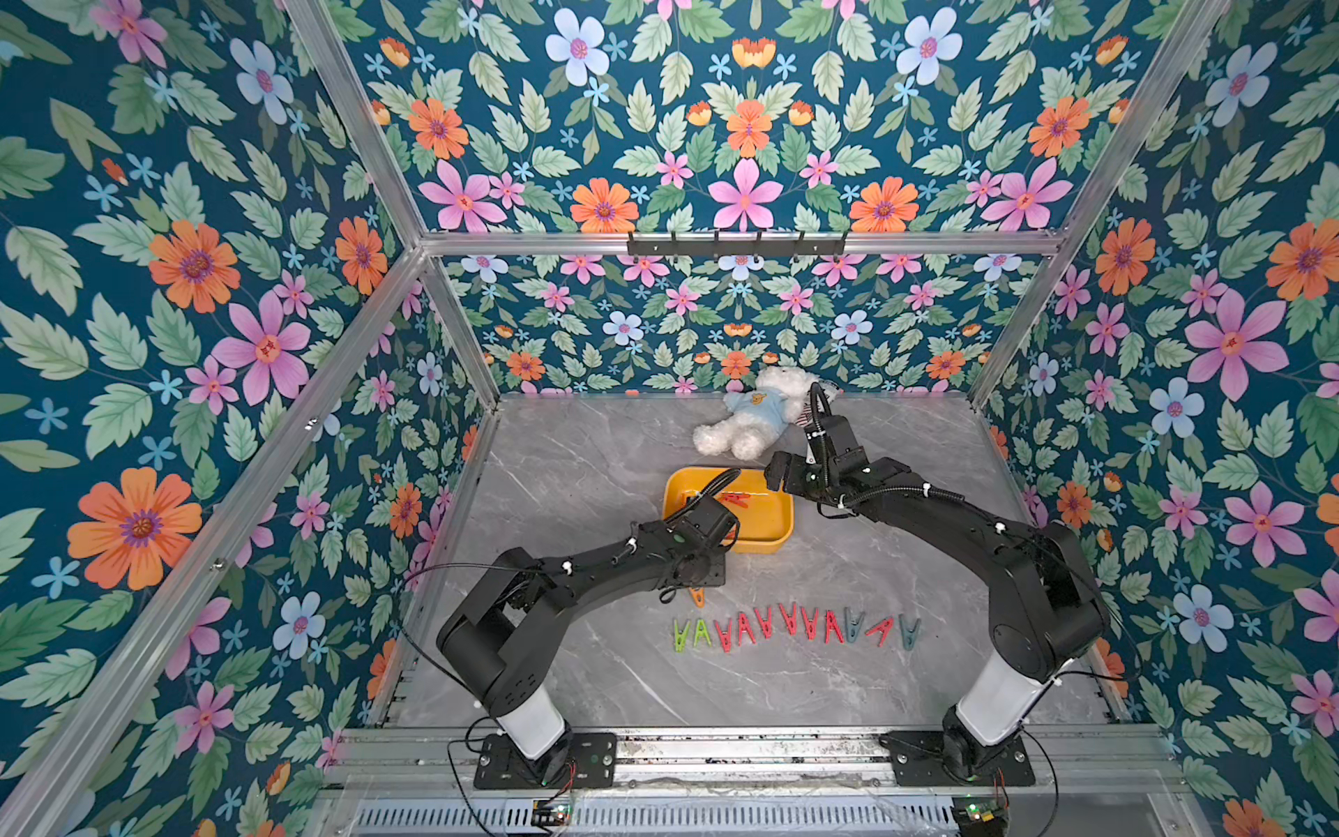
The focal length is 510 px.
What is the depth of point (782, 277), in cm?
102.7
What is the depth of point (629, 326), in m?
1.114
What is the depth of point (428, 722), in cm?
79.0
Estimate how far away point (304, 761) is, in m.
0.713
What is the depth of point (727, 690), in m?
0.820
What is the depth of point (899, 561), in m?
0.962
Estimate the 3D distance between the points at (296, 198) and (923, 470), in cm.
116.3
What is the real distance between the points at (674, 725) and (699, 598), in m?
0.200
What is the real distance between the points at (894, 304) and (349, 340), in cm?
99.3
